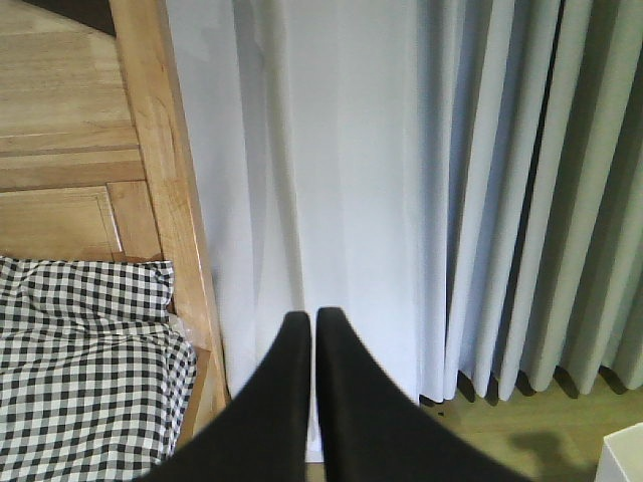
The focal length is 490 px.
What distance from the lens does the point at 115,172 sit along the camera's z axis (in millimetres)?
789

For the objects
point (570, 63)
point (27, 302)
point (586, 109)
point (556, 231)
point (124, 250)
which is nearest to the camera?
point (27, 302)

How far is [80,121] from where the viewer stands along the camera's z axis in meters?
0.754

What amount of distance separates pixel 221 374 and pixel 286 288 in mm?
211

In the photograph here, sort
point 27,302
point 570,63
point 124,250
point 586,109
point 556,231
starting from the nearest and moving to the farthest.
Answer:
point 27,302, point 124,250, point 570,63, point 586,109, point 556,231

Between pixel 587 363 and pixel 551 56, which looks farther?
pixel 587 363

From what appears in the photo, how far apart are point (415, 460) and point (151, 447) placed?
2.124ft

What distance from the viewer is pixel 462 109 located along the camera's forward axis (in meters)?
0.979

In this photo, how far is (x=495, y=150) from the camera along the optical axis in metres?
1.032

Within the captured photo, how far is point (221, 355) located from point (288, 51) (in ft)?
1.910

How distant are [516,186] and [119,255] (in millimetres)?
779

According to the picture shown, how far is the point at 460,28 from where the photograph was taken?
895 millimetres

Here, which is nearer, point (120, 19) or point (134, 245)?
point (120, 19)

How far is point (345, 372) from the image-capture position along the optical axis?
3.46 inches

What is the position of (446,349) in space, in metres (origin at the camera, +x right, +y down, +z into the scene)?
(0.329, 0.315, 1.210)

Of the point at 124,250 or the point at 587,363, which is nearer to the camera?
the point at 124,250

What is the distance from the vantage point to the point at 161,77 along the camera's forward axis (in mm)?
722

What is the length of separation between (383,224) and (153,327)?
1.462 ft

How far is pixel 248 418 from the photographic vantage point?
7.4cm

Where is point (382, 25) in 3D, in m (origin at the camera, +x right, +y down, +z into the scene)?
(0.117, -0.319, 0.819)

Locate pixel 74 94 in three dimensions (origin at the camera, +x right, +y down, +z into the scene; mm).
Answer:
(-347, -185, 738)

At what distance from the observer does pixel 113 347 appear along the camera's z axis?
2.350ft

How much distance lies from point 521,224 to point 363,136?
445mm
